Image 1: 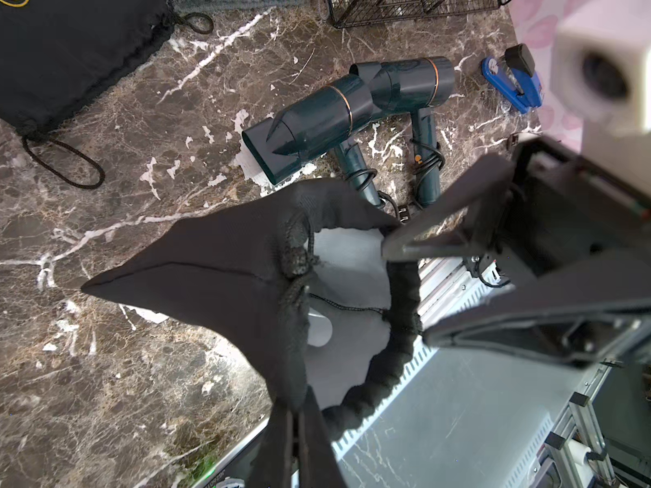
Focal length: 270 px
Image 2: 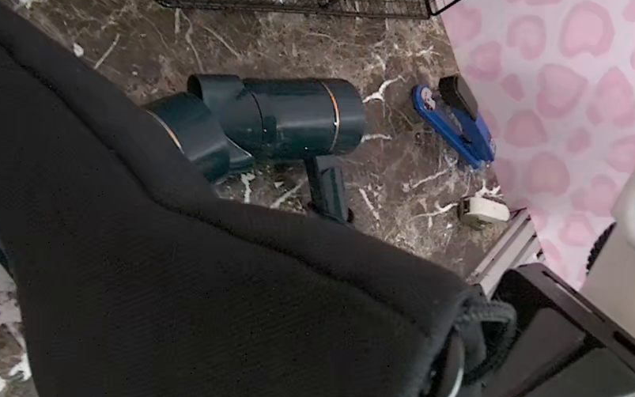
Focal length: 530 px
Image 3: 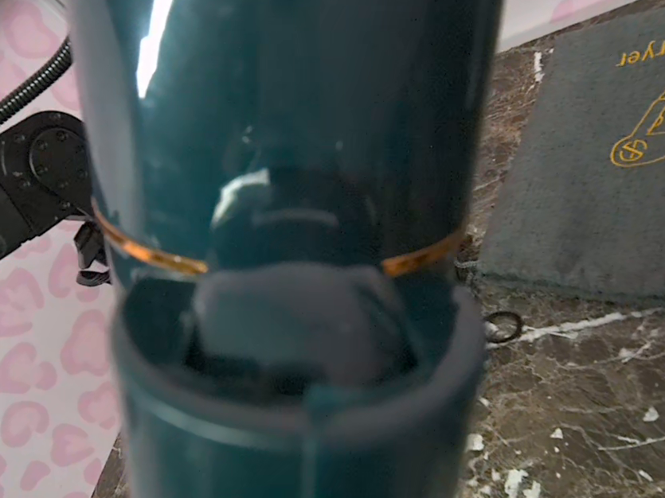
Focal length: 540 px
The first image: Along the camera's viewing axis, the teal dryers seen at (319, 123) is 31.4 cm out.
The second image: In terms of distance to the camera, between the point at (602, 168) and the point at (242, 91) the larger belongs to the point at (602, 168).
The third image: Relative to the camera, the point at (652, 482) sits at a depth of 30.6 cm.
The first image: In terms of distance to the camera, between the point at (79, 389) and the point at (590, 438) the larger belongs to the point at (590, 438).
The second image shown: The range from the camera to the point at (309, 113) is 47.1 cm.
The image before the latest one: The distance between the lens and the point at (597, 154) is 76.5 cm.
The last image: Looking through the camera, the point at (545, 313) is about 39.6 cm away.
